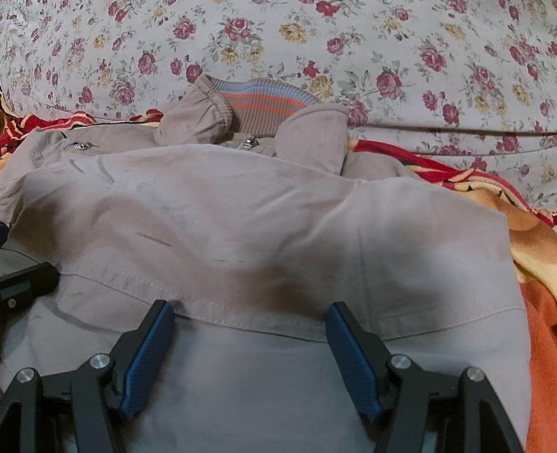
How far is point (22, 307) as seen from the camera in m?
0.093

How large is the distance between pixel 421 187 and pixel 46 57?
539 millimetres

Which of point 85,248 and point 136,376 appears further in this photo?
point 85,248

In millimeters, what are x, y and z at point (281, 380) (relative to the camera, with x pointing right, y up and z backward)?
(3, -60, -96)

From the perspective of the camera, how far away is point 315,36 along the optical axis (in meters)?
0.219

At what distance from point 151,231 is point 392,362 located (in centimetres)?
11.5

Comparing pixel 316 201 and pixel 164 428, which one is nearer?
pixel 164 428

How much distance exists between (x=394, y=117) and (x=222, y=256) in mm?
207

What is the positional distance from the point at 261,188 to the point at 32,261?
0.155 meters

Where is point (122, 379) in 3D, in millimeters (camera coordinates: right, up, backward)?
(-44, -44, -61)

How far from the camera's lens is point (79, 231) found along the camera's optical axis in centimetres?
12.2

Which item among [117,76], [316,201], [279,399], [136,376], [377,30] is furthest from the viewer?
[117,76]

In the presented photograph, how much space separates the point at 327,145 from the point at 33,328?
0.690 feet

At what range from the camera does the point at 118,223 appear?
12.2cm

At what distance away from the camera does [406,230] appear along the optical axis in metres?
0.122

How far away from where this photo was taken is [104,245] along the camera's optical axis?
0.122 meters

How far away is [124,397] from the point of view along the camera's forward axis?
58mm

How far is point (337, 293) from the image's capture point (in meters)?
0.121

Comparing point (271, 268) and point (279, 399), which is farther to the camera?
point (271, 268)

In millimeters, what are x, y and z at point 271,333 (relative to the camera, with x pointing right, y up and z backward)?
(-3, -47, -115)

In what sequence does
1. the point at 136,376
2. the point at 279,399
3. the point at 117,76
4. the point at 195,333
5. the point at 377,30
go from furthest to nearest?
the point at 117,76, the point at 377,30, the point at 195,333, the point at 279,399, the point at 136,376

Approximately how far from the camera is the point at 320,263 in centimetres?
12.3

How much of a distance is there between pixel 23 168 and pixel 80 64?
0.202m
